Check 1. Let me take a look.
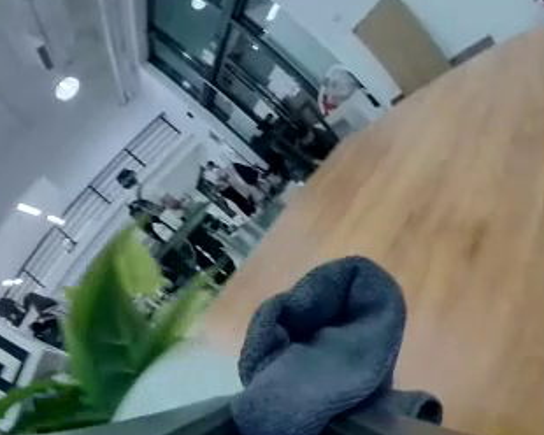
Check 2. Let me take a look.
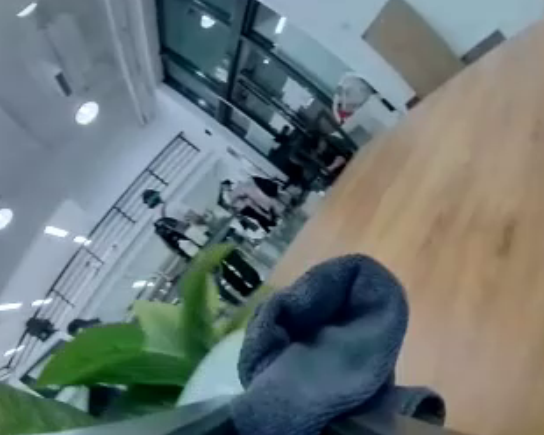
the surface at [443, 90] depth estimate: 2.1 feet.
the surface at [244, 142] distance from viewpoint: 21.3 feet.
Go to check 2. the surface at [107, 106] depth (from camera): 19.8 feet.
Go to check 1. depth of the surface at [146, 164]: 21.5 feet.
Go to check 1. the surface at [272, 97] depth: 15.5 feet.
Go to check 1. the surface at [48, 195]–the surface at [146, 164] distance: 8.6 feet.
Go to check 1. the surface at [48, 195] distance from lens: 18.4 feet.
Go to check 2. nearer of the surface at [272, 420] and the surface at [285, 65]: The surface at [272, 420].
